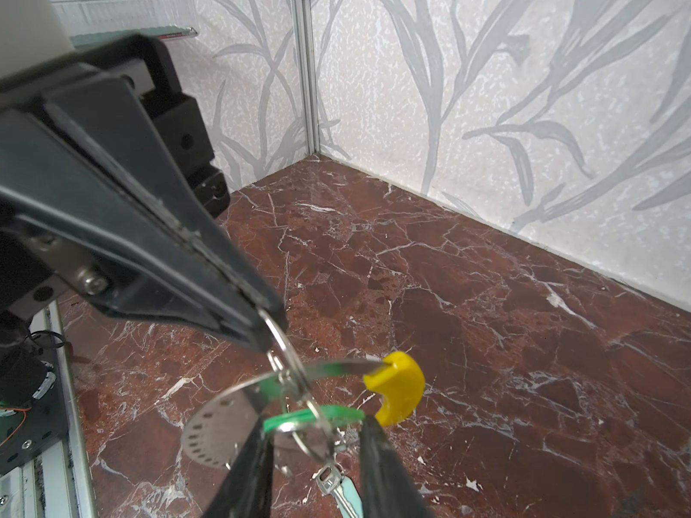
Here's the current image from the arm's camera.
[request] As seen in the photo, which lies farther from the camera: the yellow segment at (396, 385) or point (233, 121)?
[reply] Point (233, 121)
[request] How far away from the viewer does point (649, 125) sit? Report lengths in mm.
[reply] 439 mm
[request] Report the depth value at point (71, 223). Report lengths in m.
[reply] 0.058 m
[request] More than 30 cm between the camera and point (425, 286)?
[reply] Yes
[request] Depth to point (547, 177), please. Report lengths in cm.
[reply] 54.4 cm
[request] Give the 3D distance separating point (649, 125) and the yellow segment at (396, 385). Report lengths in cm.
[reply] 55.2 cm
